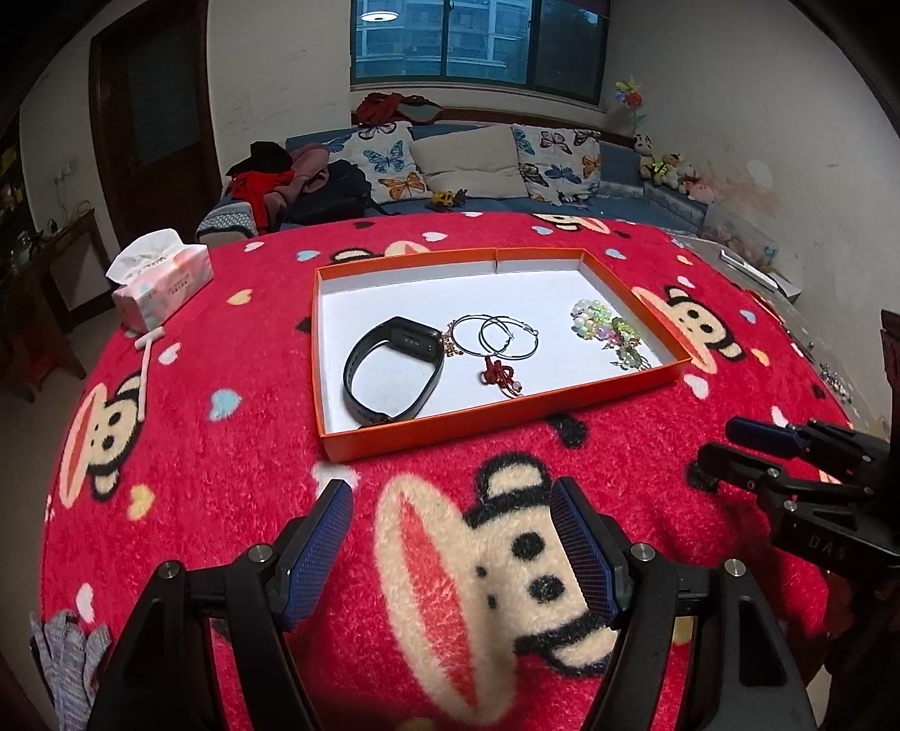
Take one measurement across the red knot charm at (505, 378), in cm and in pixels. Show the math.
Physical size: about 3.2 cm
Edge pixels: (484, 368), (522, 387)
Apparent size = sqrt((522 - 484)^2 + (387 - 368)^2) = 42 px
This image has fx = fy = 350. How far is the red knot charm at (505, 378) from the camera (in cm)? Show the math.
Depth = focal length * physical size / apparent size = 350 * 3.2 / 42 = 26.7 cm
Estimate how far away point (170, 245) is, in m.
0.300
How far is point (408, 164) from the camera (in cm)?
146.3
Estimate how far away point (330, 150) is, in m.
1.302
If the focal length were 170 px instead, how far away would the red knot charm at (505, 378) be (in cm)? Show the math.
Depth = focal length * physical size / apparent size = 170 * 3.2 / 42 = 13.0 cm
